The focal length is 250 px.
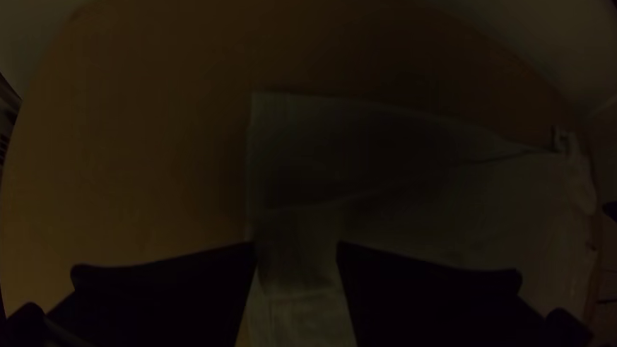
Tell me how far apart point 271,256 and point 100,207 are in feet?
0.390

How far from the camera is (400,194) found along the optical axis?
0.484ft

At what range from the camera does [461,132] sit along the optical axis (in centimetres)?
17.1

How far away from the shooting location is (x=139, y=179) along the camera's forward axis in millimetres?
126

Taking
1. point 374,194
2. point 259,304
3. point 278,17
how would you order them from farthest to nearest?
point 278,17 → point 374,194 → point 259,304

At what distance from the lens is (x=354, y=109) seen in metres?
0.160

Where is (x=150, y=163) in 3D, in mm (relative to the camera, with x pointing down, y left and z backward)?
(-7, 99, -130)

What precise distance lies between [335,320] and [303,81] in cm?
15.6

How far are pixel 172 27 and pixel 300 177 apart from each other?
17.5cm

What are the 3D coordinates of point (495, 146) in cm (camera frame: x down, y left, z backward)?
(-2.7, -17.4, -17.7)

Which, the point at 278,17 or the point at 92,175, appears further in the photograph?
the point at 278,17

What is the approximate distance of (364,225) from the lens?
0.139 meters

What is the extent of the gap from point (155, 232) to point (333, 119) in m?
0.131

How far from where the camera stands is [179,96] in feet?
0.477

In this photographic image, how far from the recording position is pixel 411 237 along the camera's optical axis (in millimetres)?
141

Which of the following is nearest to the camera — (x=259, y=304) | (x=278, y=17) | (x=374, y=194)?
(x=259, y=304)

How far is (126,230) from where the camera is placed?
0.382ft

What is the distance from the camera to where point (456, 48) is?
220 millimetres

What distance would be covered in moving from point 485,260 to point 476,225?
3.2 centimetres

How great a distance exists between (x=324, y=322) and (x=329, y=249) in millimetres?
44

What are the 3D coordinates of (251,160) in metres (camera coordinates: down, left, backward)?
(-0.008, 0.033, -0.141)

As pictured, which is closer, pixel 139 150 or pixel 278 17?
pixel 139 150
